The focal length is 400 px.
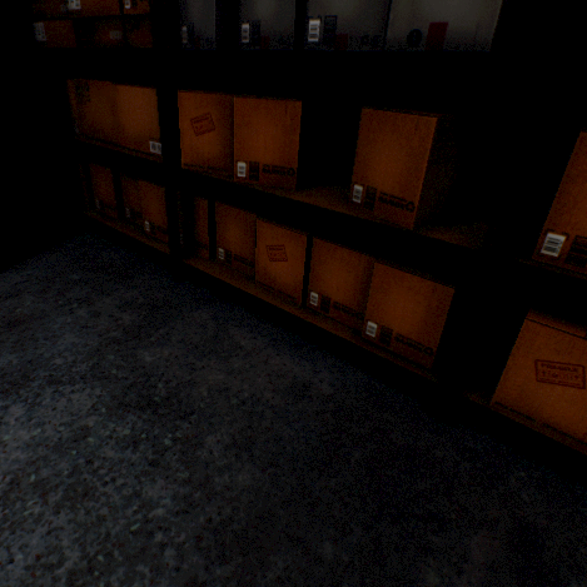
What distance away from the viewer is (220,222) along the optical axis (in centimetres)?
168

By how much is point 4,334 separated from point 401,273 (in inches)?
56.0

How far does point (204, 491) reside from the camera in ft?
3.22

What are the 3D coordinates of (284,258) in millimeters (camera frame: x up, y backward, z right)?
(133, -1481, -40)

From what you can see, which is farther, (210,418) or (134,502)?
(210,418)

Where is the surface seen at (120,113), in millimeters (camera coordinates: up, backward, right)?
(832, -1741, -800)

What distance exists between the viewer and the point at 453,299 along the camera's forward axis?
1.16 metres

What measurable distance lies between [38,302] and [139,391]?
0.75 meters

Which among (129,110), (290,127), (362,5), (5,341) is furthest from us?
(129,110)

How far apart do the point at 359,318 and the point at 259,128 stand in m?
0.72

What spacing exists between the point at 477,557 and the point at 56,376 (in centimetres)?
125

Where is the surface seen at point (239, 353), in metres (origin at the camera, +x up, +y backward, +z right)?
(-0.21, -1.43, -0.20)

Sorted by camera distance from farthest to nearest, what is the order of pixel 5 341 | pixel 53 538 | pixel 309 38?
1. pixel 5 341
2. pixel 309 38
3. pixel 53 538

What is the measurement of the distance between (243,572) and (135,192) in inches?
69.6

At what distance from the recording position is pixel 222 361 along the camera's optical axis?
1.39m

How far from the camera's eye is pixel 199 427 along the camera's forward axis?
1.14 metres

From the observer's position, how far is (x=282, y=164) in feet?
4.41

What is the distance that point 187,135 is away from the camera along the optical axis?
4.86 feet

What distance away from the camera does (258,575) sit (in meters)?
0.84

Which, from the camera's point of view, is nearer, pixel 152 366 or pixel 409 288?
pixel 409 288

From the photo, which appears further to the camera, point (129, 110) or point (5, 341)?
point (129, 110)

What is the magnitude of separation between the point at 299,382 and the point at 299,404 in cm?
10

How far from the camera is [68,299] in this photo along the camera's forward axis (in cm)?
164
